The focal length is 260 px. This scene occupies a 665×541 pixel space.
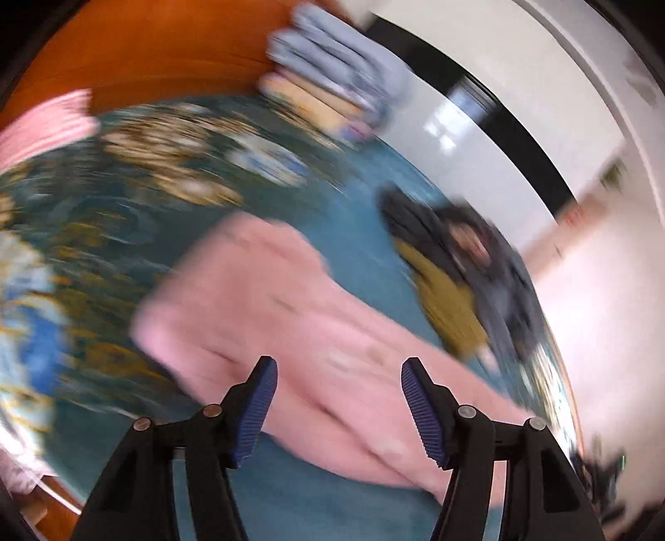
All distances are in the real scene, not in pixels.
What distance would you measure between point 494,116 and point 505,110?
103 mm

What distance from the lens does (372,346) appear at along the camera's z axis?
0.819 ft

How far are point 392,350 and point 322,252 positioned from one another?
0.17m

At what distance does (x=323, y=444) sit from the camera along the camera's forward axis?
0.591ft

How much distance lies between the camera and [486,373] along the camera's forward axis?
1.398ft

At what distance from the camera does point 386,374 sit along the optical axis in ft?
0.79

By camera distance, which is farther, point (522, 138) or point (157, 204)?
point (522, 138)

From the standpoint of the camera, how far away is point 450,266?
46.2 cm

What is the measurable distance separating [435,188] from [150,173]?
1472 mm

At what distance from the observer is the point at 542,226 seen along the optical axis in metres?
1.54

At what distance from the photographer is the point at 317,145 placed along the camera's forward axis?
676mm

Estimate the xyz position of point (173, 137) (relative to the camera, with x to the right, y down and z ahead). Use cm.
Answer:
(-28.9, -27.8, 32.2)

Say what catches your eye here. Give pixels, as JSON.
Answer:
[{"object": "pink garment", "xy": [290, 325]}]

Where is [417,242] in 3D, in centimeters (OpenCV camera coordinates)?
(16.6, -10.4, 49.3)

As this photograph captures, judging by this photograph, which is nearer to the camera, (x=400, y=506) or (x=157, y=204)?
(x=400, y=506)

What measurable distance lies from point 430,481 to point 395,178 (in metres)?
0.96

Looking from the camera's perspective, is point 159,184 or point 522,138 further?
point 522,138

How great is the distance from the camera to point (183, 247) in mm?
230
